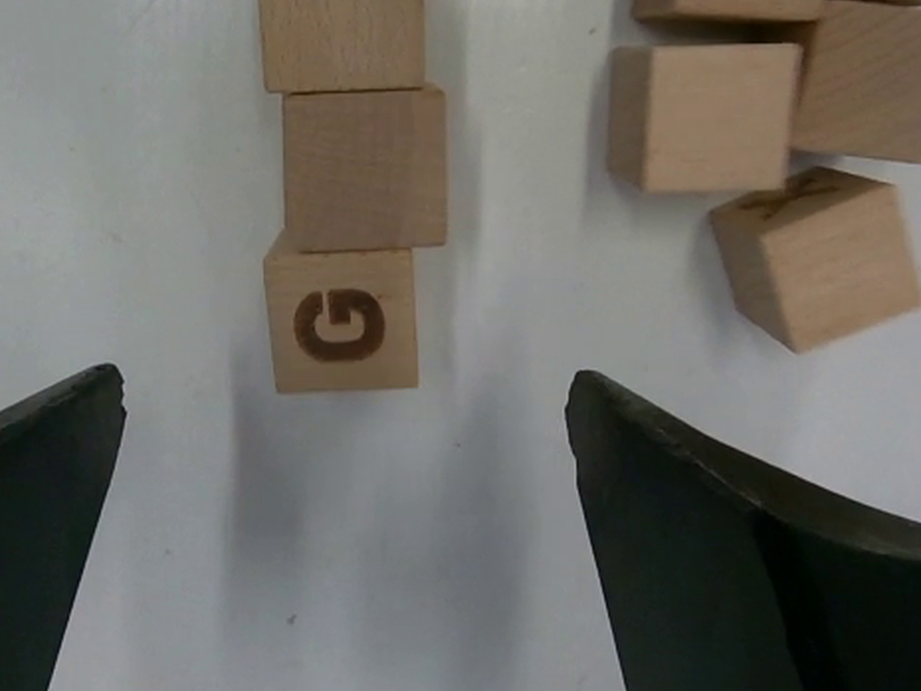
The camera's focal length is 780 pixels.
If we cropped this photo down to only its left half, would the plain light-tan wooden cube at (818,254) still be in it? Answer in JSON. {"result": "no"}
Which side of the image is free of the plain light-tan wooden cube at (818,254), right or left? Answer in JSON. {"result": "left"}
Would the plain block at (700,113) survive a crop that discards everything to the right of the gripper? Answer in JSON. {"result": "no"}
